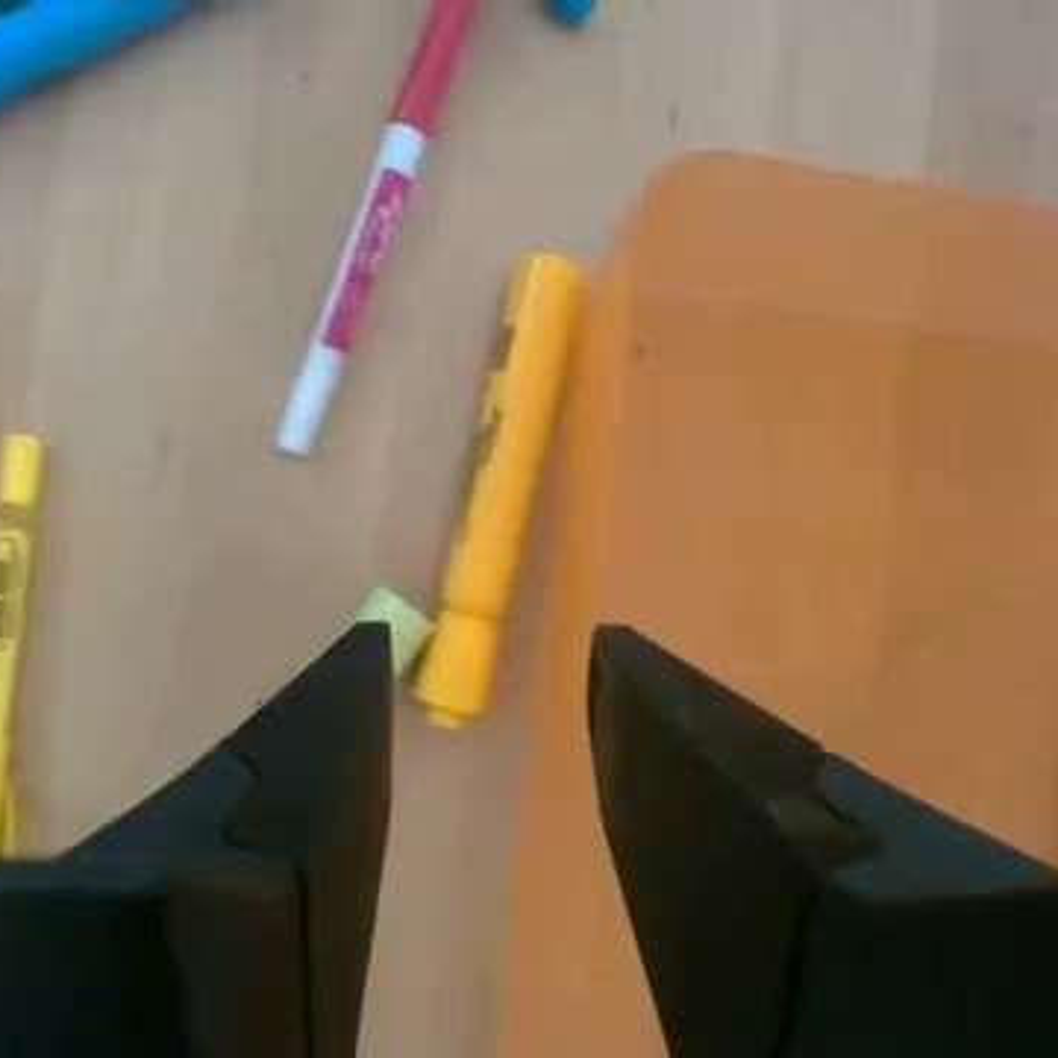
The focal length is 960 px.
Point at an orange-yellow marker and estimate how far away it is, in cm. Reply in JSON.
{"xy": [498, 486], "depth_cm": 24.0}
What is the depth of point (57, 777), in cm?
24.2
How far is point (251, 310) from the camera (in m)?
0.25
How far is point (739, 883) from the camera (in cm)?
7.2
